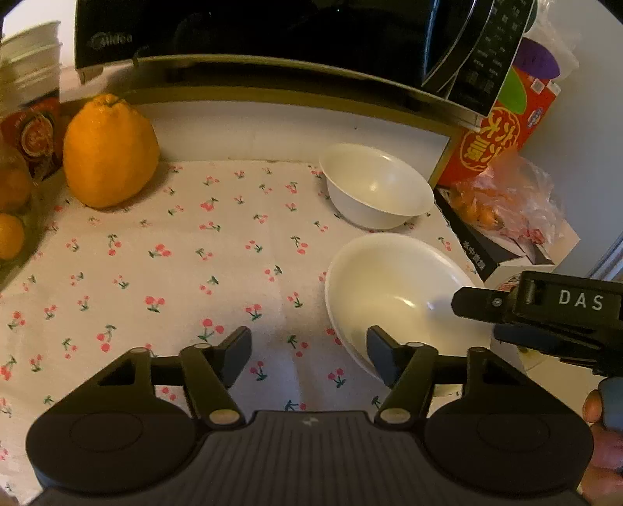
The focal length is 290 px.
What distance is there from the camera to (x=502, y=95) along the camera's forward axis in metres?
0.305

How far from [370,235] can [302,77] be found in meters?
0.226

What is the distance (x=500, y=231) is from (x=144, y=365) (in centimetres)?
56.9

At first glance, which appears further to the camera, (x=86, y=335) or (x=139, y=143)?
(x=139, y=143)

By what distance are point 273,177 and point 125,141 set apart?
0.506ft

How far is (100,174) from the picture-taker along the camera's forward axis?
0.569ft

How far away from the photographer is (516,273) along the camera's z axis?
18.11 inches

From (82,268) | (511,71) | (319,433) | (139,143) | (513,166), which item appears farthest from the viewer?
(513,166)

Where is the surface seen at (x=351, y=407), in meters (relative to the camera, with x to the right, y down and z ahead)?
(0.025, 0.085, 0.156)

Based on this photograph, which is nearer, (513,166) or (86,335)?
(86,335)

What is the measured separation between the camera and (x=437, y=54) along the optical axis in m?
0.208

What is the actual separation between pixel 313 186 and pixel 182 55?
186 mm

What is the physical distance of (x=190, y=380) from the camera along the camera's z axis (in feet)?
0.243

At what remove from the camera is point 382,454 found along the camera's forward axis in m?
0.047

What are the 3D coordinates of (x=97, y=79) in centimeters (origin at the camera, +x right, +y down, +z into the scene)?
(-25.1, -22.0, 22.0)

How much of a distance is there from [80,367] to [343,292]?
0.578 feet

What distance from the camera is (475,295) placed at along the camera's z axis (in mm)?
137

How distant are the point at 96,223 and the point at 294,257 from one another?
0.575ft

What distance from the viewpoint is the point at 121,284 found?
171 mm

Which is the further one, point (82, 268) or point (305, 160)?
point (305, 160)

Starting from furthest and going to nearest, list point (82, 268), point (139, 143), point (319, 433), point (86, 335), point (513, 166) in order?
point (513, 166) > point (139, 143) > point (82, 268) > point (86, 335) > point (319, 433)

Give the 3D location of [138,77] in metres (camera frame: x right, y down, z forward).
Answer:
(-0.193, -0.210, 0.232)

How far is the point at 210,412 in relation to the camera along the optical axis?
0.061 meters
